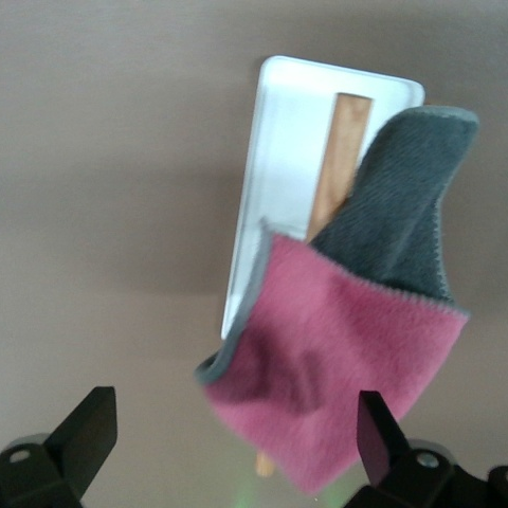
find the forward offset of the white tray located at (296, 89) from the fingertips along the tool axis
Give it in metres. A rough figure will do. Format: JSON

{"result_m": 0.12}

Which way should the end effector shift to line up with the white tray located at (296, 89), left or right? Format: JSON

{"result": "right"}

